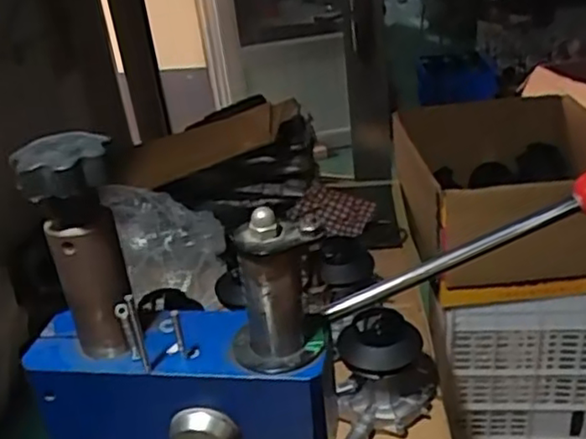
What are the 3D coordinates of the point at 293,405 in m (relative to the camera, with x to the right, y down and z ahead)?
(0.000, 0.121, 0.429)

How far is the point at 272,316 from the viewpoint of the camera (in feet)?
1.37

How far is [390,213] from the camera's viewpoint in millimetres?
1341

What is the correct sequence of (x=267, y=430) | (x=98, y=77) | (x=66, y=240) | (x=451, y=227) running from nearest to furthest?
(x=66, y=240) → (x=267, y=430) → (x=451, y=227) → (x=98, y=77)

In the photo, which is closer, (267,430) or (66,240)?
(66,240)

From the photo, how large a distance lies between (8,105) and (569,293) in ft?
3.54

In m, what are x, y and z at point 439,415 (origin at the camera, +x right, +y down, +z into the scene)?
(0.199, 0.267, 0.888)

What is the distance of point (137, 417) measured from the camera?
18.14 inches

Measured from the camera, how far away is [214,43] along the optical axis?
2328 millimetres

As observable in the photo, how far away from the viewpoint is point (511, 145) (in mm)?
1392

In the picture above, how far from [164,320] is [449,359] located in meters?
0.94

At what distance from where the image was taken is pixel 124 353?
45.1cm

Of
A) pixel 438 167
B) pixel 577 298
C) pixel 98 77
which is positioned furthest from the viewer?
pixel 98 77

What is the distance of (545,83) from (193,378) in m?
2.29

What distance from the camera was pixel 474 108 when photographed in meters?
1.34

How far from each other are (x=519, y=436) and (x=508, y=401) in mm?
104

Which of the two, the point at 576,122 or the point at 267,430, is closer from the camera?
the point at 267,430

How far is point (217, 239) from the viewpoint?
45.48 inches

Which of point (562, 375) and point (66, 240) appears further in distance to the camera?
point (562, 375)

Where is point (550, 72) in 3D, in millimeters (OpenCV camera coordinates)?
(957, -547, 2421)

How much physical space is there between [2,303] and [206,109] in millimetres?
1743

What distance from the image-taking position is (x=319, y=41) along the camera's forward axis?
2.15m

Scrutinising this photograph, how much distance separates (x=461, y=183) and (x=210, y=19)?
1110 millimetres
